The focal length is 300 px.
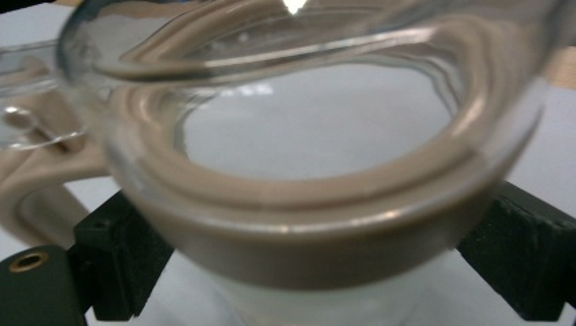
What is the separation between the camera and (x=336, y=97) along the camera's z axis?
199 millimetres

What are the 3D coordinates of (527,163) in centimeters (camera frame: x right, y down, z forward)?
(11.9, 0.1, 14.5)

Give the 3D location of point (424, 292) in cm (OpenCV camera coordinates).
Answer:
(5.2, 4.9, 11.1)

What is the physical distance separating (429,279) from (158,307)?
4.37 inches

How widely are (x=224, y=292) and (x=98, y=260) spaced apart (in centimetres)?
7.1

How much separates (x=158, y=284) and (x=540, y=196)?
17.6 cm

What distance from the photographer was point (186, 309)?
12.1 centimetres

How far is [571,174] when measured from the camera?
0.455 feet

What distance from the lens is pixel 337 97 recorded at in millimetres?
199

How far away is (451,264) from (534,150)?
0.277ft

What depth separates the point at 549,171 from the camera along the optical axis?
0.463 feet

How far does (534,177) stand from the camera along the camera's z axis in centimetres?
14.0

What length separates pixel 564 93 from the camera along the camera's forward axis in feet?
0.569

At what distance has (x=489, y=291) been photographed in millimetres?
111

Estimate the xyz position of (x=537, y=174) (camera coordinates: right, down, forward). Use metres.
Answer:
(0.120, 0.006, 0.141)

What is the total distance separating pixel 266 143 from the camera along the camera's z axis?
179 millimetres
